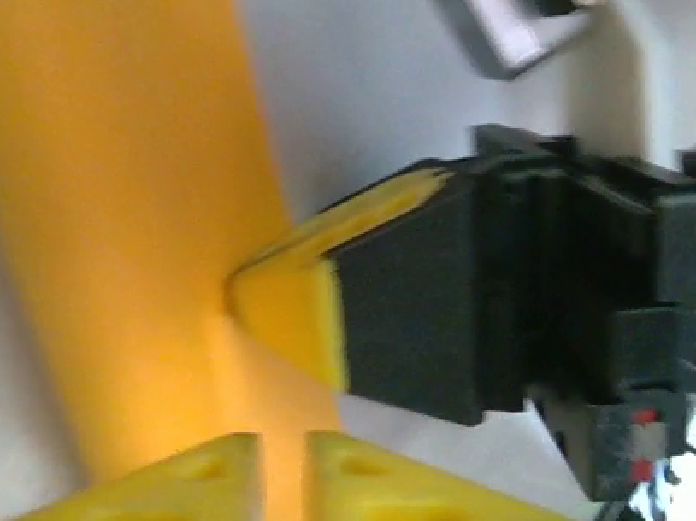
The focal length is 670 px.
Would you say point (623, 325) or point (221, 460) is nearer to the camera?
point (221, 460)

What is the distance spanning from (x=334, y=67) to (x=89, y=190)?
0.098m

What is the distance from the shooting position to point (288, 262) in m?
0.170

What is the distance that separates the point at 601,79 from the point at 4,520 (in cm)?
16.8

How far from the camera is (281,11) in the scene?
7.41 inches

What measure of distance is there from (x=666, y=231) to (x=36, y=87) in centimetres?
12.4

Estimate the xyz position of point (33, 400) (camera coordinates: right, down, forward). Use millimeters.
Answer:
(-71, 32, 146)

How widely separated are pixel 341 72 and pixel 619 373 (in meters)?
0.121

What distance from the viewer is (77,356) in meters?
0.146

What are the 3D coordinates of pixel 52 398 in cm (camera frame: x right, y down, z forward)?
(-6.8, 3.2, 15.0)

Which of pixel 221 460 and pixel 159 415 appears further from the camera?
pixel 159 415

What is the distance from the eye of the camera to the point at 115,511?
70 millimetres

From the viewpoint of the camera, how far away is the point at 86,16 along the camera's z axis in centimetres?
13.2

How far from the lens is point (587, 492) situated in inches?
6.13

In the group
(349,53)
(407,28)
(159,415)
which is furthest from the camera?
(407,28)

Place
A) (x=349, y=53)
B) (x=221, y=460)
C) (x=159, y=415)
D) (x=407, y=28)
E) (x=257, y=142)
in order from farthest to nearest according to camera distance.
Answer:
1. (x=407, y=28)
2. (x=349, y=53)
3. (x=257, y=142)
4. (x=159, y=415)
5. (x=221, y=460)

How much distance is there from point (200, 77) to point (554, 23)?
0.086 meters

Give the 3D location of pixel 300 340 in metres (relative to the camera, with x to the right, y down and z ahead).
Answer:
(-0.012, 0.020, 0.170)

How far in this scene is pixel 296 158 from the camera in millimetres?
200

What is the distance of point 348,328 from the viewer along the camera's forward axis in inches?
6.43

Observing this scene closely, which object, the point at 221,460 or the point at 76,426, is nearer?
the point at 221,460

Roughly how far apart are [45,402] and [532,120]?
0.799 feet

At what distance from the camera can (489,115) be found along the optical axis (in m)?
0.283
